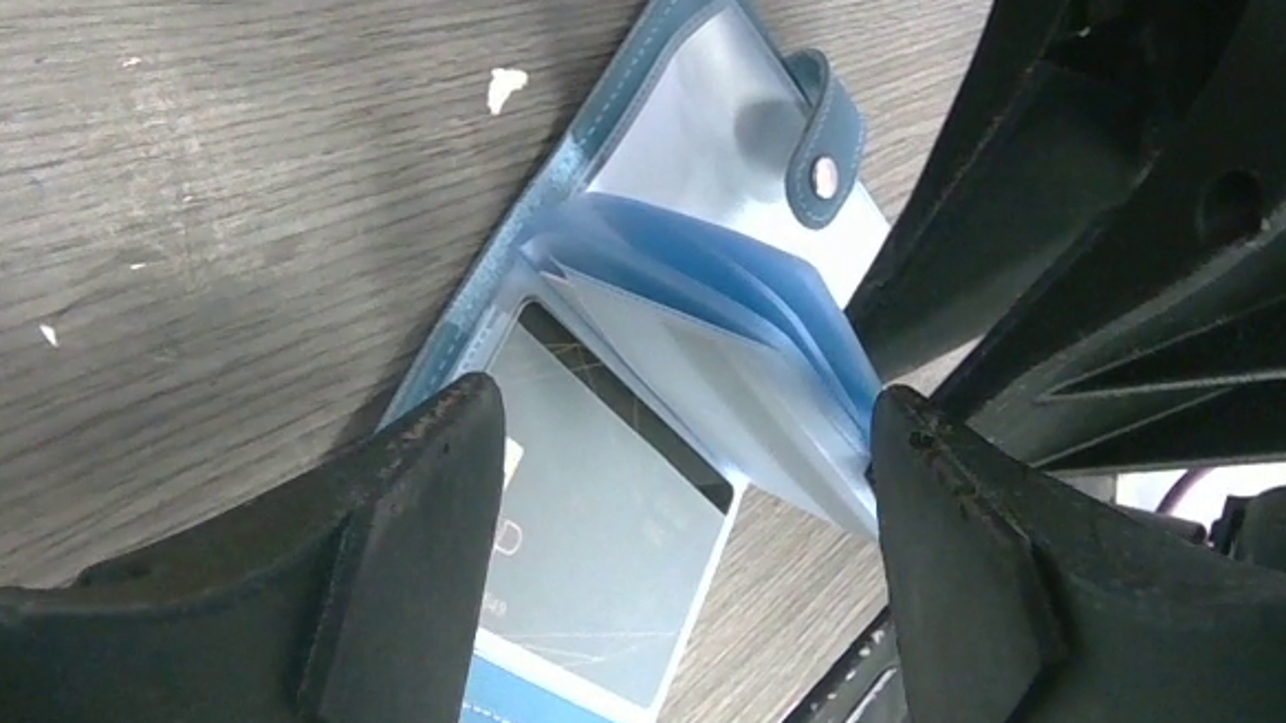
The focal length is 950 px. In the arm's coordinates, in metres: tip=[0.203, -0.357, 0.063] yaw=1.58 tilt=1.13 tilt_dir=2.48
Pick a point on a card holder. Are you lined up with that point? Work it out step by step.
Card holder: pixel (683, 245)
Spot straight below the gripper: (521, 378)
Gap right in the picture ≈ 0.002 m
Gap up in the picture ≈ 0.025 m
Picture right, in the arm's axes = (cos(yaw), sin(yaw)) = (cos(1.58), sin(1.58)) = (-0.009, 1.000)
Picture up, in the arm's axes = (-sin(yaw), cos(yaw)) = (-1.000, -0.009)
Move = gap right · picture right + gap up · picture up = 0.002 · (-0.009, 1.000) + 0.025 · (-1.000, -0.009) = (-0.025, 0.002) m
New position = tip + move = (0.203, -0.357) + (-0.025, 0.002) = (0.178, -0.355) m
Distance to move = √((-0.025)² + 0.002²) = 0.025 m
Lined up (within 0.02 m)? 0.025 ≥ 0.02, so no
